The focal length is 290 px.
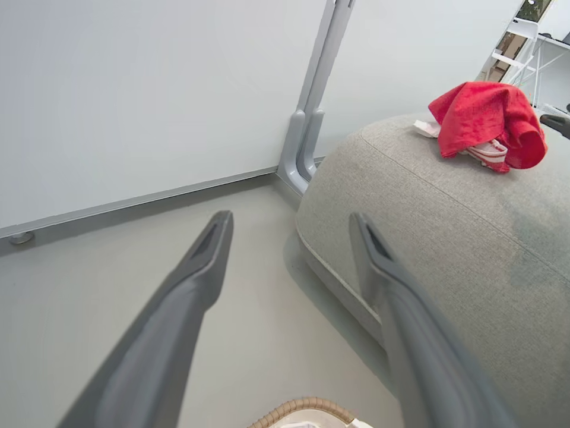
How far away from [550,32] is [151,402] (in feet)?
14.655

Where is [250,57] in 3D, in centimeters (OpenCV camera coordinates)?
(-6.3, -29.2, 52.7)

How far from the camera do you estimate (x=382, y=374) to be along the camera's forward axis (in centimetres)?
51.2

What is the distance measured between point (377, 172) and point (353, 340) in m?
0.326

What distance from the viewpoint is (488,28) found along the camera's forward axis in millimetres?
1041

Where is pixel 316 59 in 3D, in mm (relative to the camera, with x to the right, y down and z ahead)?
(71, -345, 629)

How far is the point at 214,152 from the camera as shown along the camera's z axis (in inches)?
24.36

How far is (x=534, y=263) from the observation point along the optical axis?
31.3cm

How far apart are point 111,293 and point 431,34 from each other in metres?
1.054

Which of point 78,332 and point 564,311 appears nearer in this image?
point 564,311

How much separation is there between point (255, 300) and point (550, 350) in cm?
42.6

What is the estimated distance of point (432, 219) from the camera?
0.367 meters

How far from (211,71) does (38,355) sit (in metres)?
0.513

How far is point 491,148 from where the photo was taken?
1.208 feet

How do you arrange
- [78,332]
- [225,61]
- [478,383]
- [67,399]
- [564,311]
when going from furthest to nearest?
[225,61] > [78,332] > [67,399] > [564,311] > [478,383]

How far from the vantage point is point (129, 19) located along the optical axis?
372 mm

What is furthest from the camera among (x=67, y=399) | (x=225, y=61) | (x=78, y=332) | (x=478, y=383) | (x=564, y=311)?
(x=225, y=61)

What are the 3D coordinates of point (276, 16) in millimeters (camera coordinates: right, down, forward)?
(-14, -357, 504)

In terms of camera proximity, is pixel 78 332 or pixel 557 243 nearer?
pixel 557 243

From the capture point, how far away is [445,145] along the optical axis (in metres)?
0.385

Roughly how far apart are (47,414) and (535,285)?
0.606 meters

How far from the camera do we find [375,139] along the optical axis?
0.439m

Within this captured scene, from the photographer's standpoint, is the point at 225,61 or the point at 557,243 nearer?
the point at 557,243
